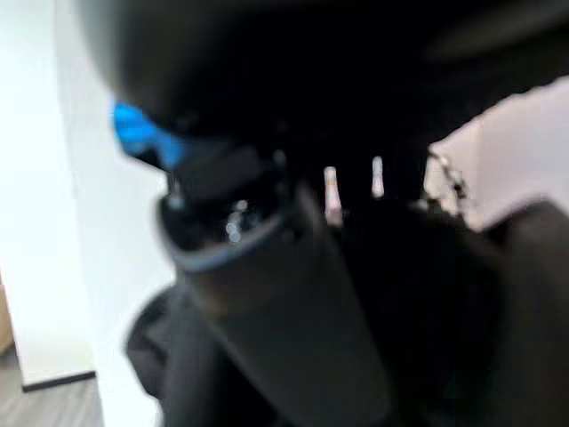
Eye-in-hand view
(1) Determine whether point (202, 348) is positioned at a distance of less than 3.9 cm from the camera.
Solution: no
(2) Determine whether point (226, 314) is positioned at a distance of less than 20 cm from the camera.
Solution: yes
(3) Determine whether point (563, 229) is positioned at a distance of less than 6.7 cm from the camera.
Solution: no
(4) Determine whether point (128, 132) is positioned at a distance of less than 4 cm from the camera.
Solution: no
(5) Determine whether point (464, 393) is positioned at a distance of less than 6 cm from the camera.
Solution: no
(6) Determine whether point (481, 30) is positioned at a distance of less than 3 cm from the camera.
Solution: no
